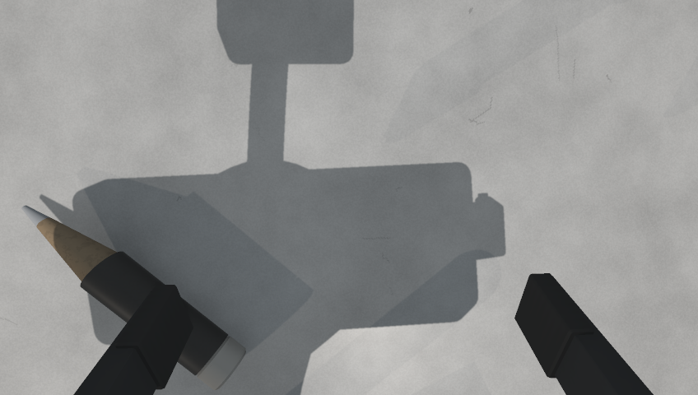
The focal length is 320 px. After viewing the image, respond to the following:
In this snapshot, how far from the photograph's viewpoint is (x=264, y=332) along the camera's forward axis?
14.6 cm

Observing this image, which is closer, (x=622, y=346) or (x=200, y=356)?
(x=200, y=356)

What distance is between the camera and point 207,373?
127mm

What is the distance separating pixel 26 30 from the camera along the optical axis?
5.31 inches

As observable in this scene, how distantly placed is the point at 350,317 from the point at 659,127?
16.9cm

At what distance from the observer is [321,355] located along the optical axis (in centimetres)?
14.8

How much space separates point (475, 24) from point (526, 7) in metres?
0.02

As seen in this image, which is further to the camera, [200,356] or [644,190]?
[644,190]

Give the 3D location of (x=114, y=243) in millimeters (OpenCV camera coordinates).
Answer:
(-104, 21, 141)

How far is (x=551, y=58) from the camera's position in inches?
5.69

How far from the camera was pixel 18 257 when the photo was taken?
140 millimetres

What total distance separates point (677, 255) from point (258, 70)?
0.21 m

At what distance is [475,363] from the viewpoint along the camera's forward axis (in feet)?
0.50

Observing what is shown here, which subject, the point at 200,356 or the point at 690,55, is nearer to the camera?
the point at 200,356

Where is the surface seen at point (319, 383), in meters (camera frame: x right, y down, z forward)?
(-0.014, 0.087, 0.148)

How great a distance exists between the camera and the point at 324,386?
0.488 ft

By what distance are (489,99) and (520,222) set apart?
59mm
